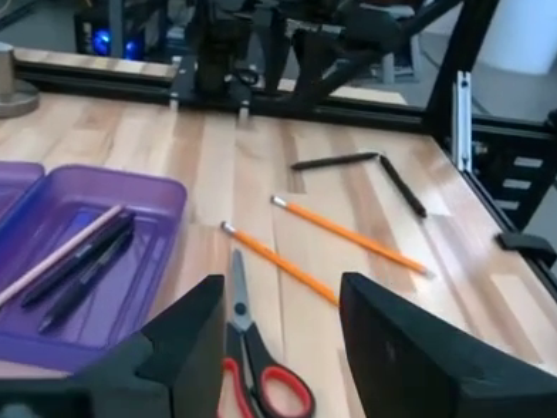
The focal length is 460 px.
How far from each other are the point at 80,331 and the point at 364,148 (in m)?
0.49

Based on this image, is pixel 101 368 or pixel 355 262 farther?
pixel 355 262

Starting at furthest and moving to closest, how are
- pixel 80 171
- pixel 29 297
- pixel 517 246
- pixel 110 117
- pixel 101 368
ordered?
1. pixel 110 117
2. pixel 517 246
3. pixel 80 171
4. pixel 29 297
5. pixel 101 368

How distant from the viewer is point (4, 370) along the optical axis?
300mm

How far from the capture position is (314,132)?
2.323 feet

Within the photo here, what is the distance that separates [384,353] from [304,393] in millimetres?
258

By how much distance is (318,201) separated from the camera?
54.9 cm

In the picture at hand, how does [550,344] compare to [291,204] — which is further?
[291,204]

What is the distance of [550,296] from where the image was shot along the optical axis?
0.47 m

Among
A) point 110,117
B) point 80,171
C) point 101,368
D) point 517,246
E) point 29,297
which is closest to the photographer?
point 101,368

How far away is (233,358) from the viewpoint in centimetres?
33.4

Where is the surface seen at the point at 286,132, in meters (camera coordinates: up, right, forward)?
(0.113, 0.010, 0.692)

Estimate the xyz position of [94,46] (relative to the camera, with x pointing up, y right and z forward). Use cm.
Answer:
(91.9, -104.2, 253.0)

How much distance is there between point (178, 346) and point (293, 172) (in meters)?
0.53

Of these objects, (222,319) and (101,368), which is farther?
(222,319)

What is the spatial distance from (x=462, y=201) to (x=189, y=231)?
356mm

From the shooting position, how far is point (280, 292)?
411 mm

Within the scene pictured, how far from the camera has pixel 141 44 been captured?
2.76m

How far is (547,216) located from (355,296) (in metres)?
2.67

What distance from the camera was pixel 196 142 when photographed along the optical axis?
0.62 m

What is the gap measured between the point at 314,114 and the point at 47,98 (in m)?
0.41

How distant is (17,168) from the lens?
45.2cm

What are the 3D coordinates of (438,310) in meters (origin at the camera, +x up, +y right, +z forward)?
(-0.092, 0.144, 0.426)
